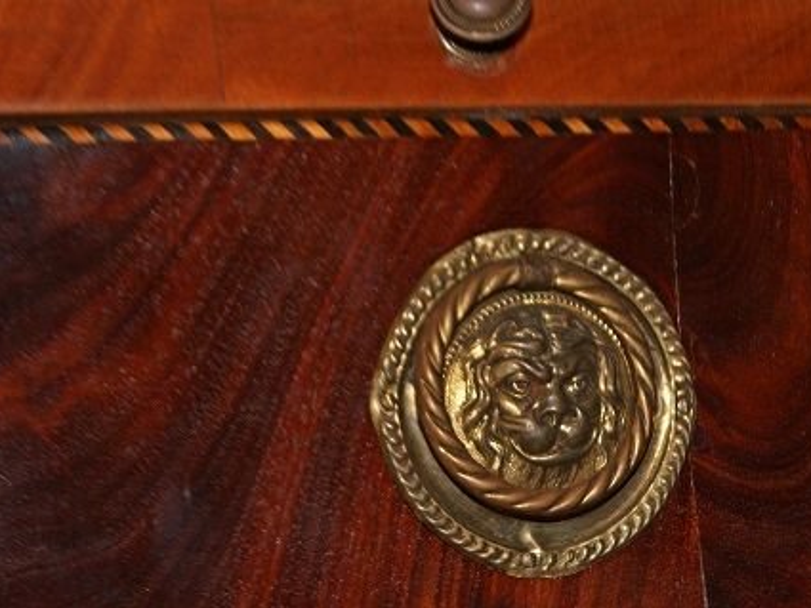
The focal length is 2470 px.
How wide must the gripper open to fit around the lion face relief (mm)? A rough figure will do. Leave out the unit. 28
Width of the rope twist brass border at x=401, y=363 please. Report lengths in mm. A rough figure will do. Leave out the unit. 50
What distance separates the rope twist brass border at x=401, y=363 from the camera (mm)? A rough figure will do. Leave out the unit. 388
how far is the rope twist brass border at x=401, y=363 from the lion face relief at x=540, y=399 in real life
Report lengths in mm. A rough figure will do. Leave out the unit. 23
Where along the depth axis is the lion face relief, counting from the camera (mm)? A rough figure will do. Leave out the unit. 392
